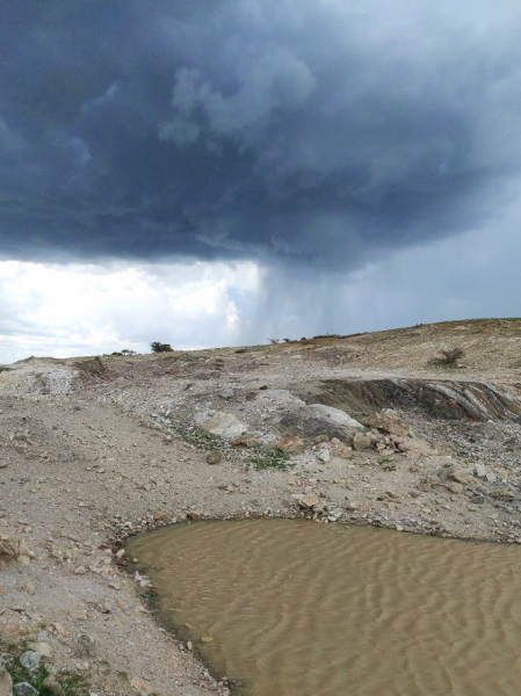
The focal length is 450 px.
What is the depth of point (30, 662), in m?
4.33
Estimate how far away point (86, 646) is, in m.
5.01
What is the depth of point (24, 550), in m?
6.78
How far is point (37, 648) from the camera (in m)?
4.59
